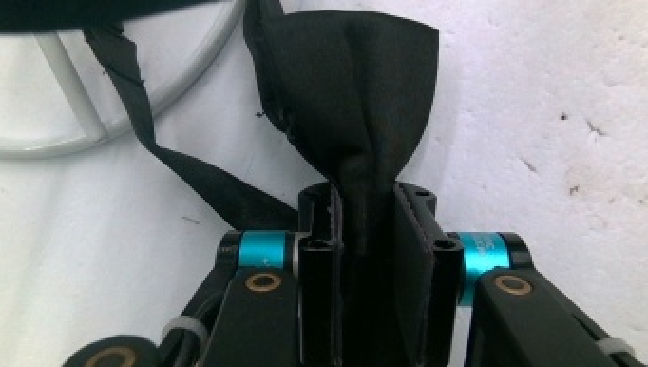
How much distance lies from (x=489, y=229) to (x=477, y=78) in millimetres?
43

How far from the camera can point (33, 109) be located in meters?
0.129

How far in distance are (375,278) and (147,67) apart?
93 mm

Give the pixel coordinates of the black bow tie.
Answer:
(352, 113)

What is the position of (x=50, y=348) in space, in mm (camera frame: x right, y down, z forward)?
(-80, 48, 118)

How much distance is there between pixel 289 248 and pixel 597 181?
9.1 centimetres

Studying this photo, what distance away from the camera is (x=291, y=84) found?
0.085m

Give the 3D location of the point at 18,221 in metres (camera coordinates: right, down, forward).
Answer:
(-0.093, 0.012, 0.124)

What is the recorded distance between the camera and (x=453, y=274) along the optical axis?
0.227 feet

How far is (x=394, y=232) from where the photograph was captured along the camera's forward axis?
86 mm

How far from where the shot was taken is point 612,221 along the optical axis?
4.35 inches

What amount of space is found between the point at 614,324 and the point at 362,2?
113 mm

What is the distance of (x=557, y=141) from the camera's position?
0.376 feet

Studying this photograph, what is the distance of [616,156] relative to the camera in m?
0.113

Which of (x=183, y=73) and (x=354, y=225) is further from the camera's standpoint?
(x=183, y=73)

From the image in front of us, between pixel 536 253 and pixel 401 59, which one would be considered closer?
pixel 401 59

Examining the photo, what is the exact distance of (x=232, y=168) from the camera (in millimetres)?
121
